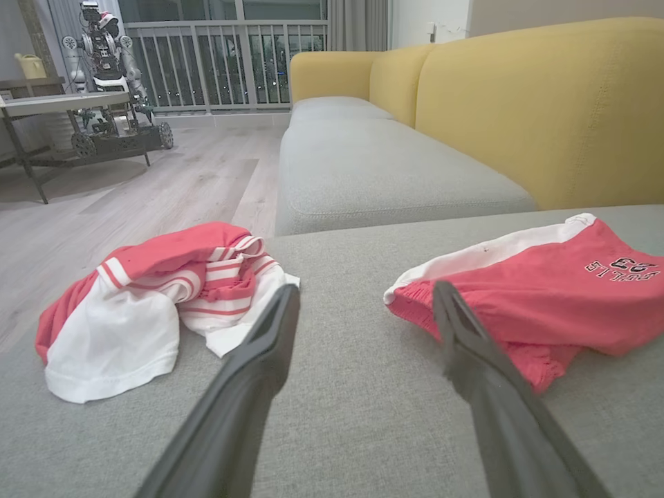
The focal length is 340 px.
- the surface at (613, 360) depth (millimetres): 242
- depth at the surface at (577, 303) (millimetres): 224
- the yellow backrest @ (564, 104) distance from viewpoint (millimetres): 623
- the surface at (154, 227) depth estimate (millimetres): 1419
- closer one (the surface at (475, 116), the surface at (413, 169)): surface at (413, 169)
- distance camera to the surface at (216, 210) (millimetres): 1536
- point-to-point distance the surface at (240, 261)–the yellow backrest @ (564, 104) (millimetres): 695
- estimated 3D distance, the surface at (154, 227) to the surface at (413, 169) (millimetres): 1125
